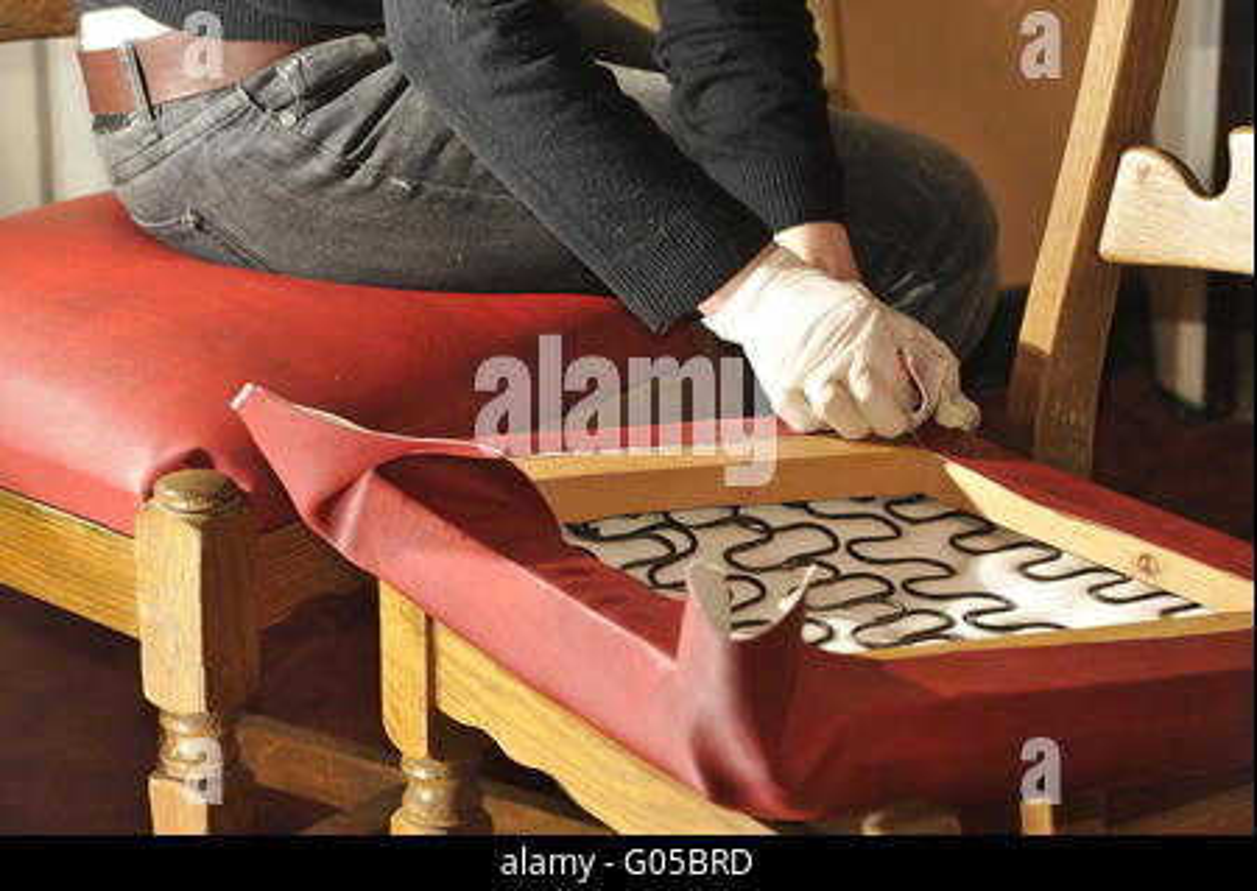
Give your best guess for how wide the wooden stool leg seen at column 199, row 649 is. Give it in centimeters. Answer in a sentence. A grasp on the wooden stool leg seen at column 199, row 649 requires a jaw opening of about 5.9 centimeters.
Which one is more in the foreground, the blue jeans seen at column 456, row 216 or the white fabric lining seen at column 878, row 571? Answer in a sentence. Of the blue jeans seen at column 456, row 216 and the white fabric lining seen at column 878, row 571, the shallower in depth is the white fabric lining.
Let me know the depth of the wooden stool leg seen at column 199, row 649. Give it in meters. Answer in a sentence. The depth of the wooden stool leg seen at column 199, row 649 is 1.491 meters.
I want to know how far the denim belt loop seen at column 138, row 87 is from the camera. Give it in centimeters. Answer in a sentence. Looking through the camera, the denim belt loop seen at column 138, row 87 is about 175.5 centimeters away.
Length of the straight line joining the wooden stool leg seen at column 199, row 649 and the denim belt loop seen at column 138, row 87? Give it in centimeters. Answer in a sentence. The actual distance between the wooden stool leg seen at column 199, row 649 and the denim belt loop seen at column 138, row 87 is close to 41.7 centimeters.
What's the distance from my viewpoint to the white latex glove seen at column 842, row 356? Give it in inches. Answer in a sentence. The distance from the camera to the white latex glove seen at column 842, row 356 is 58.2 inches.
